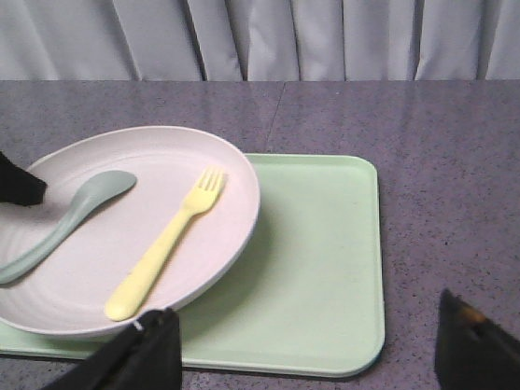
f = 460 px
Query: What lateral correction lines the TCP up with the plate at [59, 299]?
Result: 189 millimeters left
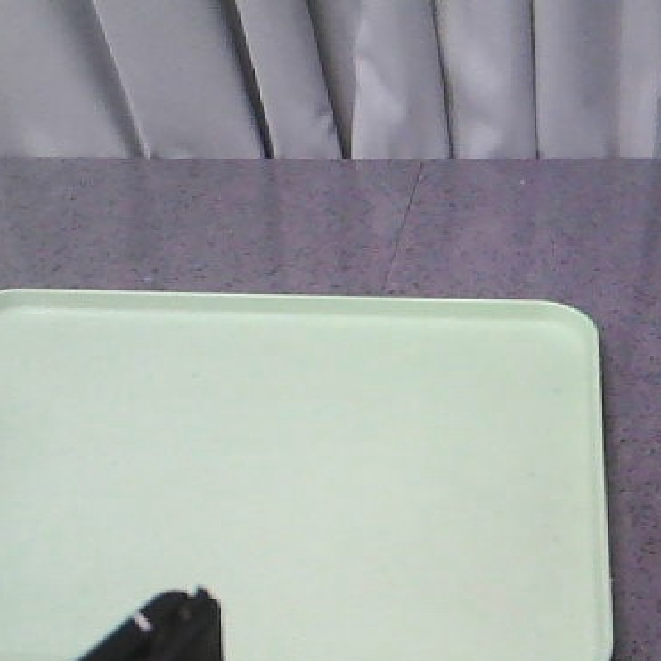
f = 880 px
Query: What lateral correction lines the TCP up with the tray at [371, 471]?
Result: 38 millimeters left
